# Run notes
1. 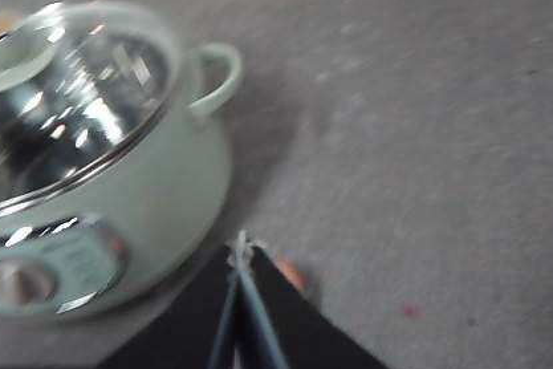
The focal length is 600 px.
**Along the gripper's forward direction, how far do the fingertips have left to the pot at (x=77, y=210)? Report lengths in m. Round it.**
0.20

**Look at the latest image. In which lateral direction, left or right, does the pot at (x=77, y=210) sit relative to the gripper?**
left

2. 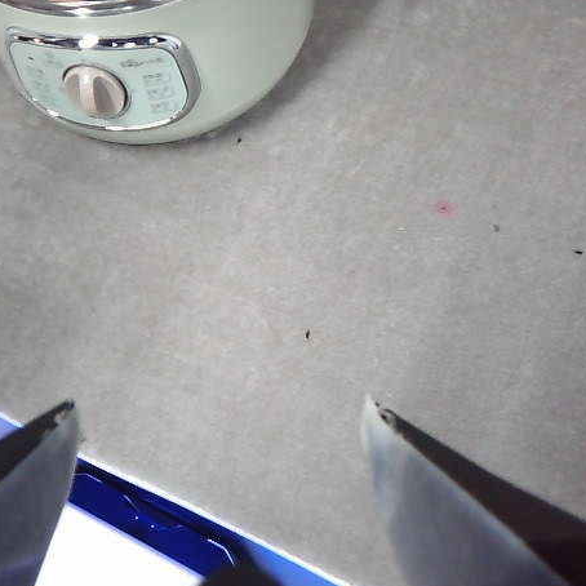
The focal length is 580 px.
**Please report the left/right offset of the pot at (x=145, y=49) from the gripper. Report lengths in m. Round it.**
0.05 to the left

